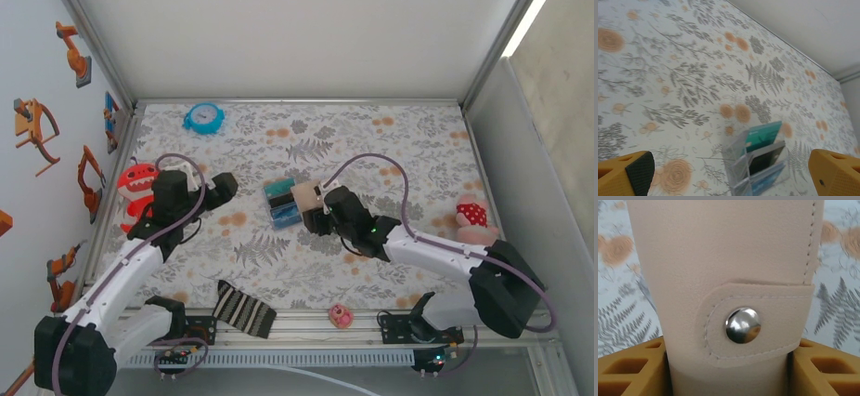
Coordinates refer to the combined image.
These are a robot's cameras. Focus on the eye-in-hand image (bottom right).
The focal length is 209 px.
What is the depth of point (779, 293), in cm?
6.0
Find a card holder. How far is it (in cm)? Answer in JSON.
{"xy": [727, 244], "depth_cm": 5.6}
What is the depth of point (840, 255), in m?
0.212
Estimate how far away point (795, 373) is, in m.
0.070
